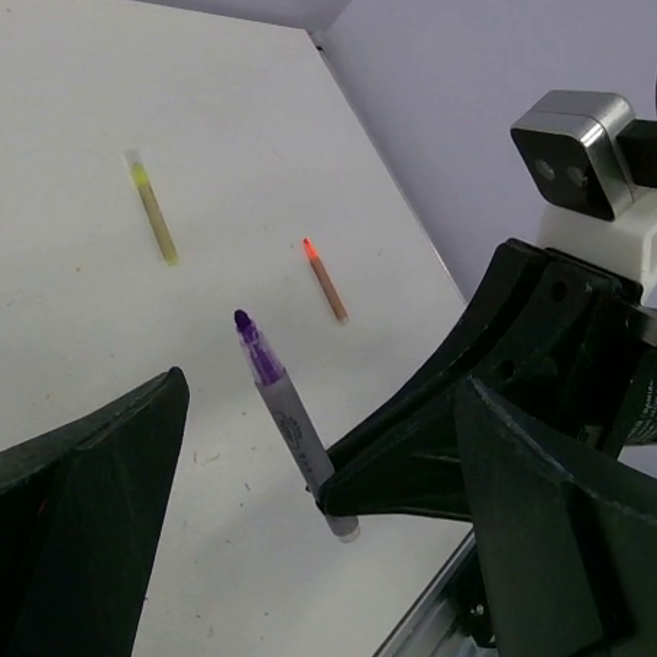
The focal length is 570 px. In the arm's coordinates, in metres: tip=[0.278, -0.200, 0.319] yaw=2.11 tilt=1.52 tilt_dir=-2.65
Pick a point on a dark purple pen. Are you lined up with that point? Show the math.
Dark purple pen: at (274, 382)
Where the gripper would land if it went straight down: (18, 571)
Offset right in the picture ~ 0.003 m
Offset up in the picture ~ 0.015 m
Picture right, in the arm's axes = (cos(yaw), sin(yaw)) = (cos(2.11), sin(2.11)) = (-0.513, 0.858)
Picture up, in the arm's axes = (-sin(yaw), cos(yaw)) = (-0.858, -0.513)
Move = offset right * picture right + offset up * picture up = 0.003 * (-0.513, 0.858) + 0.015 * (-0.858, -0.513) = (-0.014, -0.005) m
Goal = tip + move = (0.278, -0.200) + (-0.014, -0.005) = (0.264, -0.205) m
Length of the move = sqrt((-0.014)**2 + (-0.005)**2) = 0.015 m
Lined up (within 0.02 m)? 0.015 < 0.02, so yes
